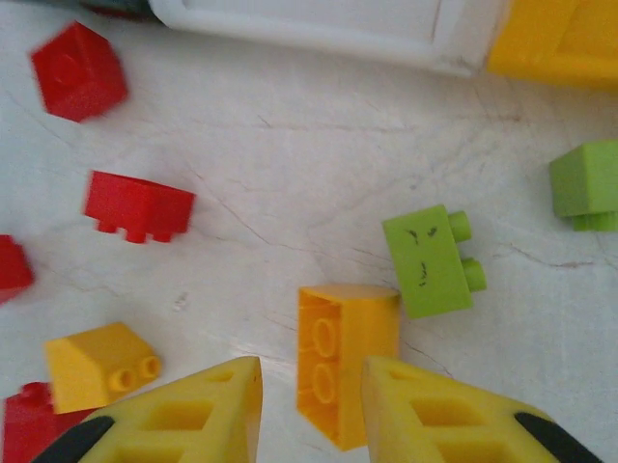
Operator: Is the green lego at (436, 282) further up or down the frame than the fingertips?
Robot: Up
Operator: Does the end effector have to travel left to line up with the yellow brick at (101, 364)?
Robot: Yes
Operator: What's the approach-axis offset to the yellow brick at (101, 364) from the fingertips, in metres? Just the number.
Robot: 0.048
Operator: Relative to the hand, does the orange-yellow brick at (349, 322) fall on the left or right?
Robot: right
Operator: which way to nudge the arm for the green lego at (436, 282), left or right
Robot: right
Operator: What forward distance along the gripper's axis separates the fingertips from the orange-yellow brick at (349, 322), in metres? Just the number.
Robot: 0.026
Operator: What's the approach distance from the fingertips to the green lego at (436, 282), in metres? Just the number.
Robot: 0.027
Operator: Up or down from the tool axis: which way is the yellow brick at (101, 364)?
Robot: down
